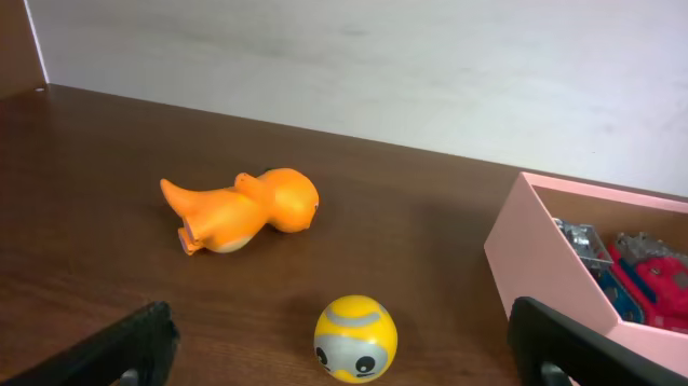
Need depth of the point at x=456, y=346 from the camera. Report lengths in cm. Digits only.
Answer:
28.8
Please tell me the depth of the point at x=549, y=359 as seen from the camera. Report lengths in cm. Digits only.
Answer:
7.8
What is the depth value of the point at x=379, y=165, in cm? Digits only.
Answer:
54.8
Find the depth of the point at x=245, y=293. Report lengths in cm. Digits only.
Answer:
30.0
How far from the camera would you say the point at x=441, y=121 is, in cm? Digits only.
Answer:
60.3
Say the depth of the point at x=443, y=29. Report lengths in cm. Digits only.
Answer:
53.0
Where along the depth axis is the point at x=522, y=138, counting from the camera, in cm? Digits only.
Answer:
60.6
